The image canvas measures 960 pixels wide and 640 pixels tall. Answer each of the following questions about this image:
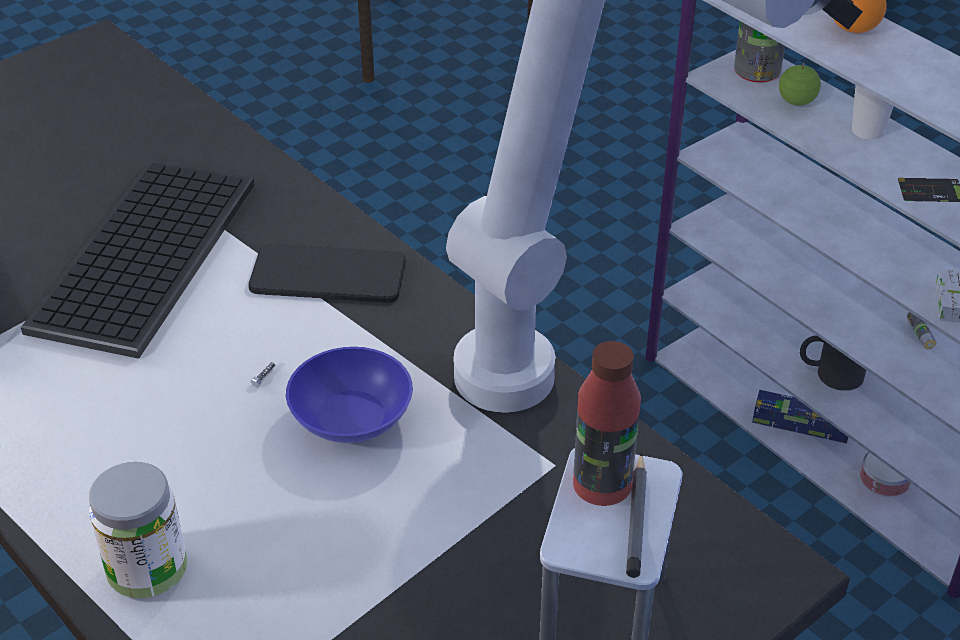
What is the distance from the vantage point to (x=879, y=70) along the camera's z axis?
2.030 metres

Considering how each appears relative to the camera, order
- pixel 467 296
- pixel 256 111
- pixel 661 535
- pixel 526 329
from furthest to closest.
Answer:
pixel 256 111, pixel 467 296, pixel 526 329, pixel 661 535

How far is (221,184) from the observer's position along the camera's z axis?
166.2 cm

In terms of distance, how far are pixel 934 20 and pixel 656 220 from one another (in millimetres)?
1096

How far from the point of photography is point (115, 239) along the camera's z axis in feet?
5.200

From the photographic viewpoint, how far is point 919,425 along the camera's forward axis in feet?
7.740

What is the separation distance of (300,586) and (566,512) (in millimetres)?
261

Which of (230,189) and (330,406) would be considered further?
(230,189)

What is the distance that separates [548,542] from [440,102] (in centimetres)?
231.1

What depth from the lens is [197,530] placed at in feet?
4.282

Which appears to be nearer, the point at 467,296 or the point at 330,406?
the point at 330,406

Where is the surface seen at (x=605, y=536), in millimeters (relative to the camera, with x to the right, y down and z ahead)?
(97, 167, 1129)

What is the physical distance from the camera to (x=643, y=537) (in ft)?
3.703

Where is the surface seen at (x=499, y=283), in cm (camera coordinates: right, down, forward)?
(1.7, -3.2, 130.0)

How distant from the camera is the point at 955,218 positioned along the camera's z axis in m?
2.028

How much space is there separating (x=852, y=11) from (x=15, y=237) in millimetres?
916

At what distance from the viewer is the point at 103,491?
47.23 inches
